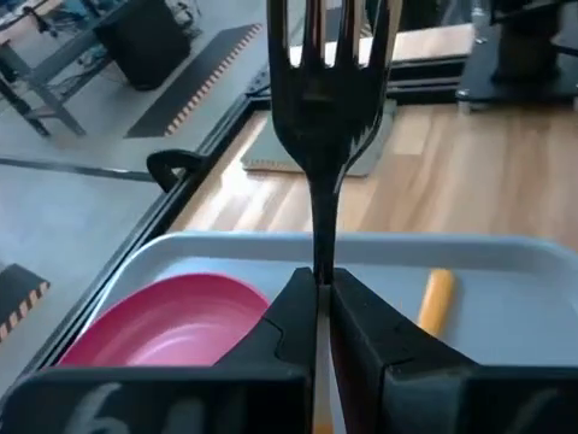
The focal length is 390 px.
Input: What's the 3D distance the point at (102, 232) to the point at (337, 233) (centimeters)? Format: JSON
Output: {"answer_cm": 223.7}
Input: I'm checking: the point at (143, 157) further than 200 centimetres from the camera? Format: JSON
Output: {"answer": true}
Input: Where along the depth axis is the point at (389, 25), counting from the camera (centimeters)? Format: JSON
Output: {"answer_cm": 8.6}
